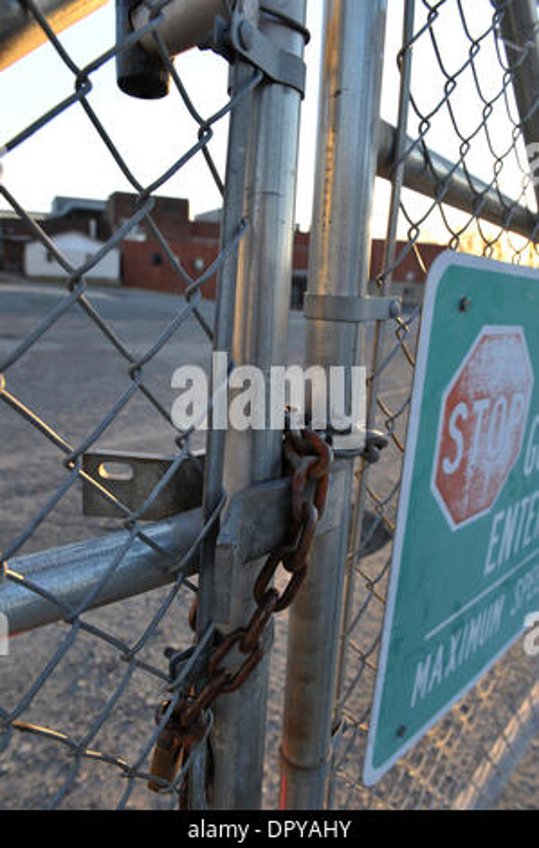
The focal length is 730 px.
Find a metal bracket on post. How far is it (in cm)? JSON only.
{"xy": [141, 484], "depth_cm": 63.3}
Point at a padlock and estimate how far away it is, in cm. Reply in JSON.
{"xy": [164, 760], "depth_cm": 67.3}
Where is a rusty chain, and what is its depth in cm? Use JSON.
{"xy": [267, 605], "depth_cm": 64.2}
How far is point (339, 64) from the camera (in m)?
0.671
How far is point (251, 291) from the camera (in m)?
0.616
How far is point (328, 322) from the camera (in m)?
0.724
